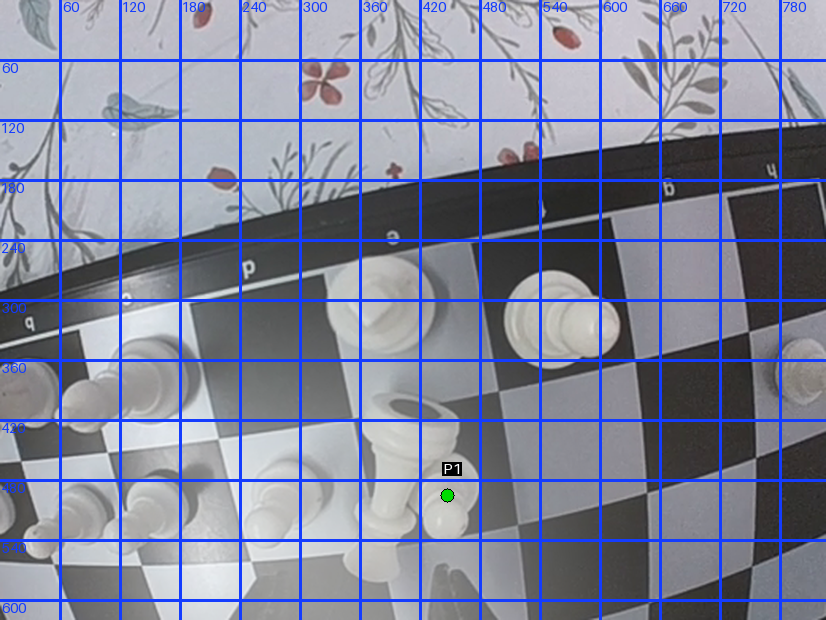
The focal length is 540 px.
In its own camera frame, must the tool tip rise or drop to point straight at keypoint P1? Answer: up
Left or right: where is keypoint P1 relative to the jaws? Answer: right
